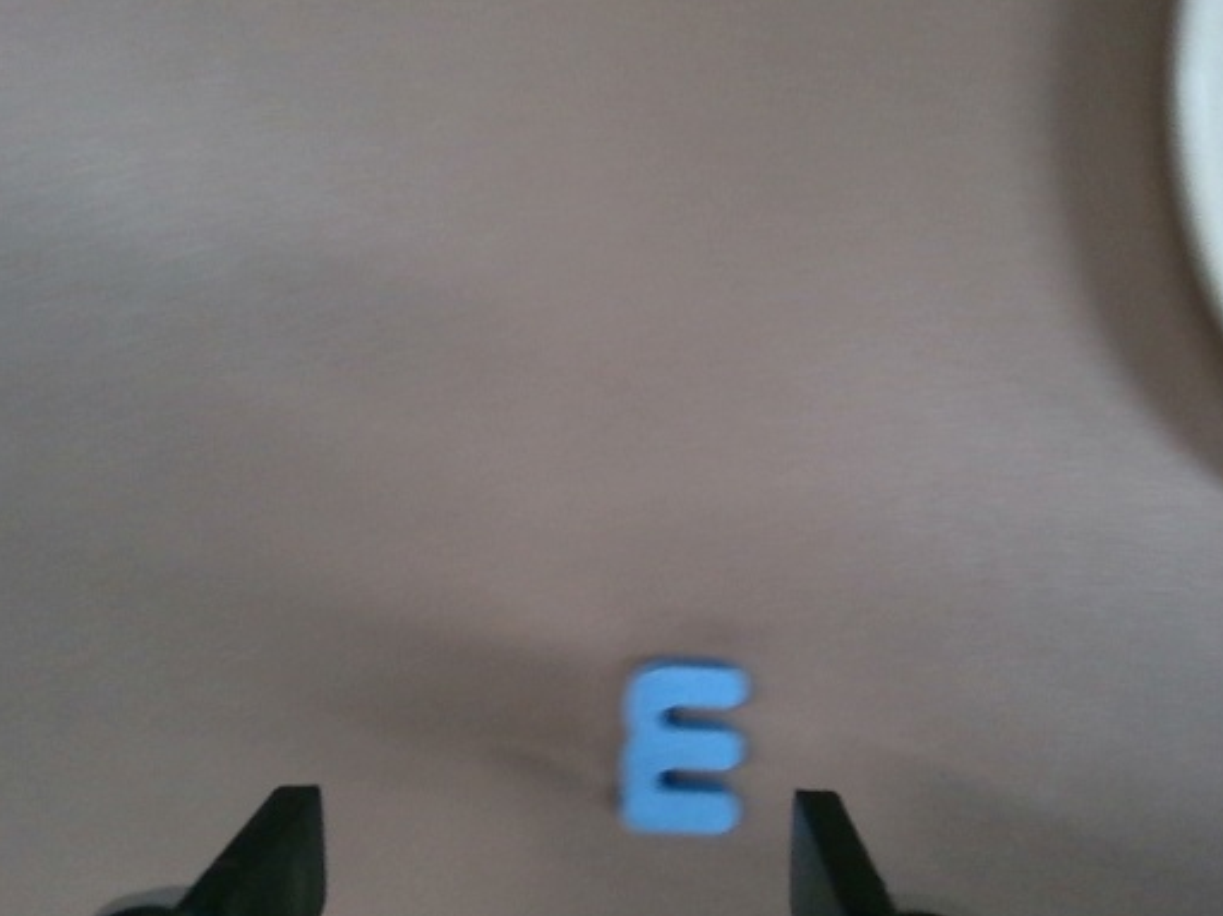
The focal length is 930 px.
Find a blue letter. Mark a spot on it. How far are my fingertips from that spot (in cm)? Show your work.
Where the fingertips would meet: pixel (556, 853), depth ≈ 16.4 cm
Blue letter: pixel (667, 744), depth ≈ 19.7 cm
Forward = object depth − fingertip depth = 19.7 − 16.4 = 3.3 cm
Right of the fingertips ≈ 2.2 cm
Down from the fingertips ≈ -1.1 cm
Distance = √(forward² + right² + down²) = √(3.3² + 2.2² + (-1.1)²) = 4.1 cm
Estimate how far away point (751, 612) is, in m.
0.199
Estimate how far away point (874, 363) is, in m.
0.193
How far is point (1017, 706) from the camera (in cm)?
20.1
